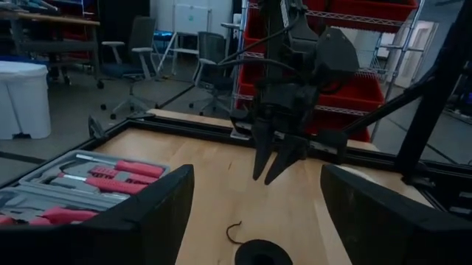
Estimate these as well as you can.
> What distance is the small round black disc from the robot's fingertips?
Around 22.5 centimetres
